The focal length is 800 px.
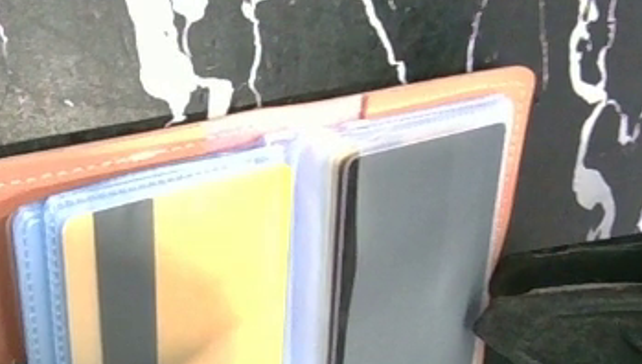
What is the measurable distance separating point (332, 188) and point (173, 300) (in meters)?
0.044

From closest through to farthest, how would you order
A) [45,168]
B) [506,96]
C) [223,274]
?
[45,168]
[223,274]
[506,96]

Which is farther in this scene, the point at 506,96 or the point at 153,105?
the point at 506,96

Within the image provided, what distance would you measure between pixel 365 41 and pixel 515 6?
5.1cm

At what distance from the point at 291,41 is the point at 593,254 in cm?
10.8

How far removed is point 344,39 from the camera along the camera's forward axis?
0.605 ft

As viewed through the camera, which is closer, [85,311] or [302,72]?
[85,311]

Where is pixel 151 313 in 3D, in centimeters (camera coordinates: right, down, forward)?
(-3.3, 2.5, 15.1)

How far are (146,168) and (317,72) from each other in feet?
0.160

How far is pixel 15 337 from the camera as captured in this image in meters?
0.142

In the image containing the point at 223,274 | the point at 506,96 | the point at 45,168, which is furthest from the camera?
the point at 506,96

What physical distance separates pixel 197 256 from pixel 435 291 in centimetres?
7.9

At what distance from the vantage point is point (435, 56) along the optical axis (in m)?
0.205

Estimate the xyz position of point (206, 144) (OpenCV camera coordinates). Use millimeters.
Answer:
(-23, -8, 163)

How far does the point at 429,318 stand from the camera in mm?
214

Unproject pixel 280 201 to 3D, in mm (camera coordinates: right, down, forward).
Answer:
(-9, 4, 167)

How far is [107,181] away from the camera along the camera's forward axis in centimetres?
14.3

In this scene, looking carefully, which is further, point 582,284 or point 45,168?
point 582,284

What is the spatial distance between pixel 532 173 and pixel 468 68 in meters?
0.048

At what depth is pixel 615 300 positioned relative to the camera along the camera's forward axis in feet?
0.664

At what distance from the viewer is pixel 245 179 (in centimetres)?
15.8

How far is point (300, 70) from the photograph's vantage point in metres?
0.179

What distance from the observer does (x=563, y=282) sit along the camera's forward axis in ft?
0.755
